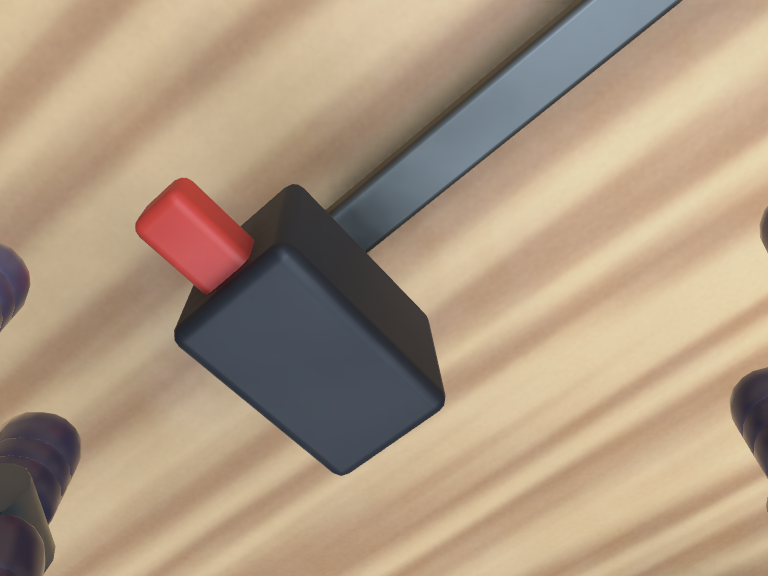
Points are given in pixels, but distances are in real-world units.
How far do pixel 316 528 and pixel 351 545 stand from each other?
0.026 m

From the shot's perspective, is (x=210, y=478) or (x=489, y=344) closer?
(x=489, y=344)

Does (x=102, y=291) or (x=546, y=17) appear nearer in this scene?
(x=546, y=17)

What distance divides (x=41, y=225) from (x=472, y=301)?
20.4cm

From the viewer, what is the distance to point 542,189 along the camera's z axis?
0.310m

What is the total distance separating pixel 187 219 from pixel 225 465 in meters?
0.218

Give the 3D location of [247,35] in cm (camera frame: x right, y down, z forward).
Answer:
(-5.5, -10.2, 27.2)

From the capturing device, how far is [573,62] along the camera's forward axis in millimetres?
259

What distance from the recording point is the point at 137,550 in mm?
403

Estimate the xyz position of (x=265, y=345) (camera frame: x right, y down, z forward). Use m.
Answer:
(-0.036, 0.018, 0.206)

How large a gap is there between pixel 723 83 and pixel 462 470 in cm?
23.9

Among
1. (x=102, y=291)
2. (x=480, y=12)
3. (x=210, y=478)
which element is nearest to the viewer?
(x=480, y=12)

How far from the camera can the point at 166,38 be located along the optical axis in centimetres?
27.1

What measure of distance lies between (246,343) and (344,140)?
4.84 inches

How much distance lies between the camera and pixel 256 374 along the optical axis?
211 millimetres

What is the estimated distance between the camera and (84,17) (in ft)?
0.873

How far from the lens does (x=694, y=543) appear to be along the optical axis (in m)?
0.427

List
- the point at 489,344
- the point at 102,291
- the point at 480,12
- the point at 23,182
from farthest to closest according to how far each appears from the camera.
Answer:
the point at 489,344 > the point at 102,291 > the point at 23,182 > the point at 480,12

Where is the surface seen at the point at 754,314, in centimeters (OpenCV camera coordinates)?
(19.1, 1.4, 34.8)

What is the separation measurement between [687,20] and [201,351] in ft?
0.770

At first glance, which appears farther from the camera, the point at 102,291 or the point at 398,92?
the point at 102,291

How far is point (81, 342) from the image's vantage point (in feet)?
1.097

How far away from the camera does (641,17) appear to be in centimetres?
25.3
